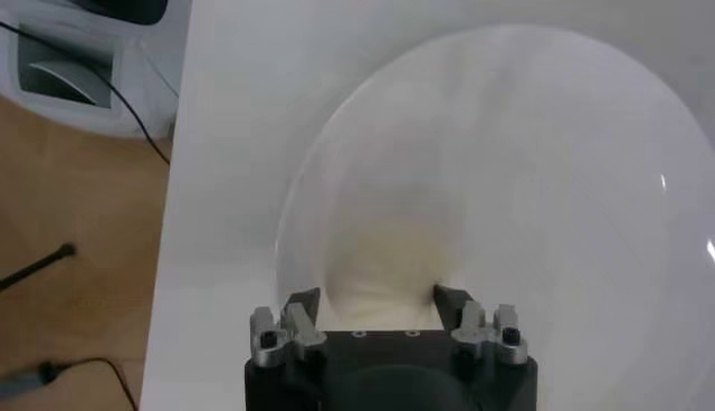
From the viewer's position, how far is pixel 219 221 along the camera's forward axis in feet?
0.79

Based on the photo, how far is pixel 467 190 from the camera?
24.9 cm

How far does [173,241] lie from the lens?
0.789 ft

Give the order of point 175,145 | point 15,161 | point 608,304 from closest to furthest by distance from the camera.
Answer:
point 175,145, point 608,304, point 15,161

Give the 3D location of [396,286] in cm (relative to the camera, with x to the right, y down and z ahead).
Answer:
(2.4, 5.1, 25.2)

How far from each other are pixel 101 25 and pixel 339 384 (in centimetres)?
83.9

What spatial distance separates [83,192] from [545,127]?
1034mm

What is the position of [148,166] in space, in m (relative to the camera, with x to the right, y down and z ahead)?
(-0.523, -0.112, 0.900)

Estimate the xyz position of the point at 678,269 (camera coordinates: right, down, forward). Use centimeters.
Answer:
(22.8, 4.1, 26.1)

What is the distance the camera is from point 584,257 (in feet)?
0.86

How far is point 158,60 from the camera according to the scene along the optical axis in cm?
70.0

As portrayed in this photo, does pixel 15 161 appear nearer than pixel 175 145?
No

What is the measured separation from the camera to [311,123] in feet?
0.80

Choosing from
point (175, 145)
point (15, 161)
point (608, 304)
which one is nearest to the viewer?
point (175, 145)

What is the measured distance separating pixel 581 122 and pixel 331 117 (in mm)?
167

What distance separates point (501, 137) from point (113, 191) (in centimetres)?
96.0

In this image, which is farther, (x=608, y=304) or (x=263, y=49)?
(x=608, y=304)

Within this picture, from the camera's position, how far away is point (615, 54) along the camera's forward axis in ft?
0.74

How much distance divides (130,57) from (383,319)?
0.72 meters

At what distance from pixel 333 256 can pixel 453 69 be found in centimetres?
14.0

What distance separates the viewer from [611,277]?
0.26 metres

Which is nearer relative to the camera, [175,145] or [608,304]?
[175,145]

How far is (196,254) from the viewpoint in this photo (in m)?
0.24
